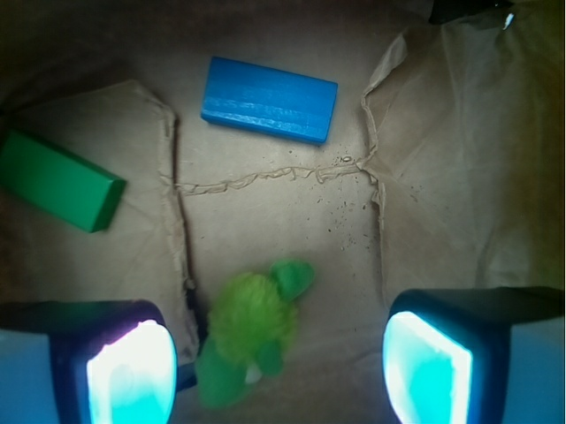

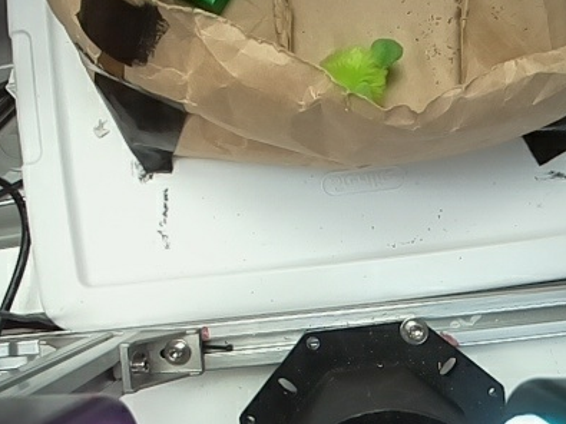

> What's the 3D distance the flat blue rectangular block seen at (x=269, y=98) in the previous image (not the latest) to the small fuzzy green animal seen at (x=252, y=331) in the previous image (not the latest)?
Somewhere around 10.7 cm.
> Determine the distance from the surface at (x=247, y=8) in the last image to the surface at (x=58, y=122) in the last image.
Roughly 13.6 cm.
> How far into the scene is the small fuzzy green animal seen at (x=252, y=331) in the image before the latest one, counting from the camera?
It's about 12.6 cm away.
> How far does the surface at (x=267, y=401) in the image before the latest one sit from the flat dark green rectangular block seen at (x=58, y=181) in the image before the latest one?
It's about 16.0 cm.
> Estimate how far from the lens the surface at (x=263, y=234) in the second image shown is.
The surface at (x=263, y=234) in the second image shown sits about 28.6 cm away.
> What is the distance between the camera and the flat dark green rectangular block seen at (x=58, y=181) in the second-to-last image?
Its depth is about 14.0 cm.
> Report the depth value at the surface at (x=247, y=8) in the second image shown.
It's 29.7 cm away.
